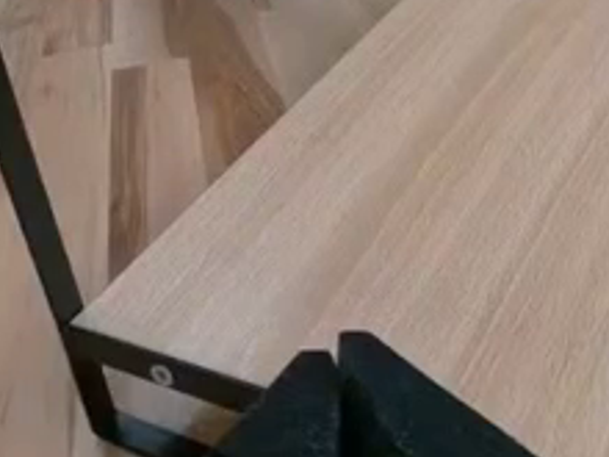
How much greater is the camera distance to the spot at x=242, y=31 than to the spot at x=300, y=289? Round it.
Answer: approx. 11 in
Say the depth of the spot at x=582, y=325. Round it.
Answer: approx. 9 in
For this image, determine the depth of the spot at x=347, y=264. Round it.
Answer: approx. 11 in
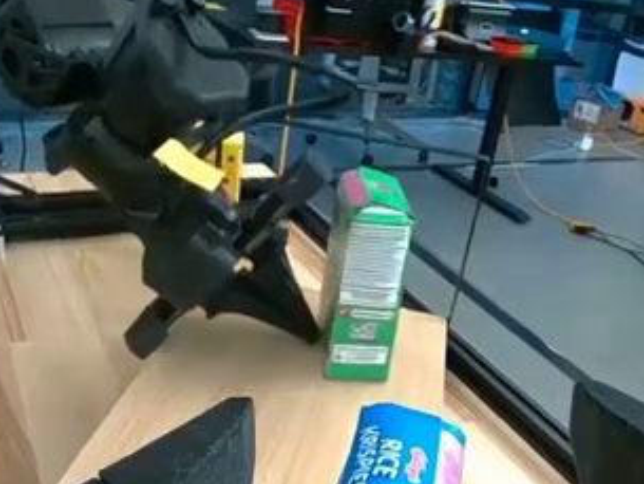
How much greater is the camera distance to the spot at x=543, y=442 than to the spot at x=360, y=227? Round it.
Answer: approx. 3 in
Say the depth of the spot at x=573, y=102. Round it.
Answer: approx. 211 in
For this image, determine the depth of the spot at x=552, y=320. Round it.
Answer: approx. 99 in
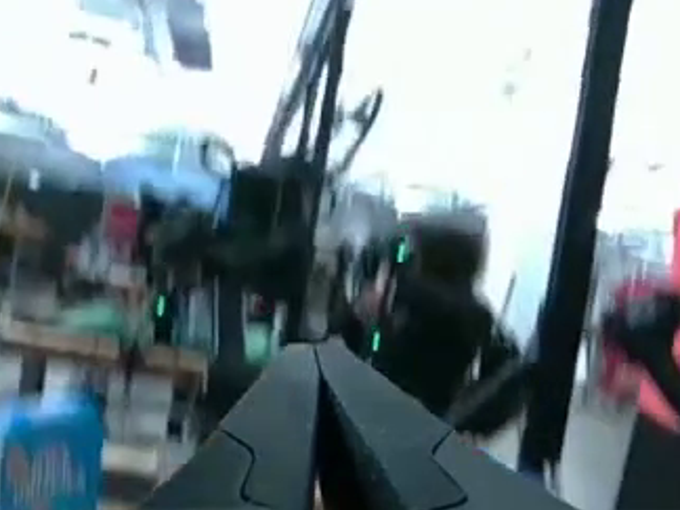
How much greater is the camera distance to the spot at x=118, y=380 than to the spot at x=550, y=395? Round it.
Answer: approx. 36 in
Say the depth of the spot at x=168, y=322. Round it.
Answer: approx. 75 in
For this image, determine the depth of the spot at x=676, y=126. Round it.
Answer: approx. 155 in
